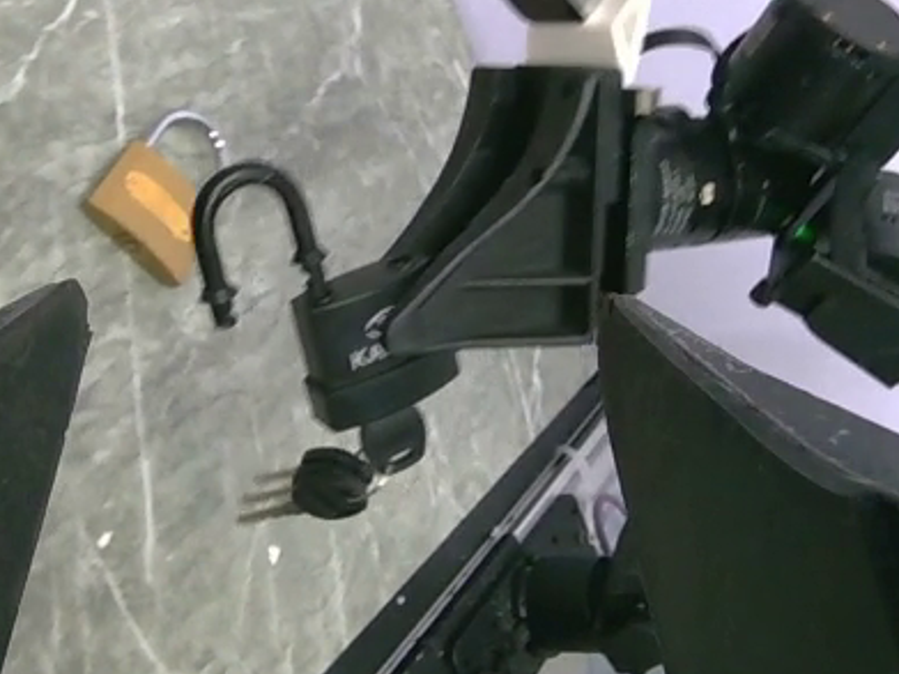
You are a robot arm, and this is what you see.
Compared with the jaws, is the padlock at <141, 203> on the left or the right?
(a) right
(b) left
b

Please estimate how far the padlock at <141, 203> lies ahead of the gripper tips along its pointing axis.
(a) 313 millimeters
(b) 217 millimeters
b

